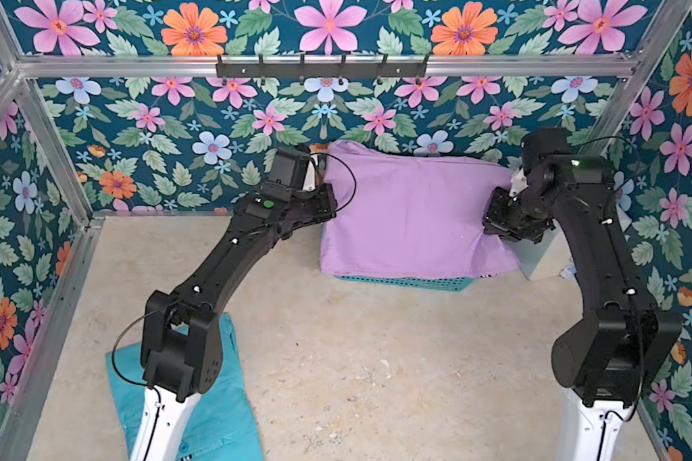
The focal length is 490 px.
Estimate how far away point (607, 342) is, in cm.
54.7
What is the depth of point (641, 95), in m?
0.975
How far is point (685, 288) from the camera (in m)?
0.876
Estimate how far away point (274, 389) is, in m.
0.940
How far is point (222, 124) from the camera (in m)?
1.077
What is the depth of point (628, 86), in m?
0.968
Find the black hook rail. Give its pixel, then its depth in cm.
(261, 69), 94.3 cm
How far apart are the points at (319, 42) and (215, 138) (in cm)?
31.3
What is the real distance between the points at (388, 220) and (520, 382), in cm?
40.1
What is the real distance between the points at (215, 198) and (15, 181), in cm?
43.6
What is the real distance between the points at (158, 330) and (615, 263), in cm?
55.6
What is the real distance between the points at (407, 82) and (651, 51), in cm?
43.8
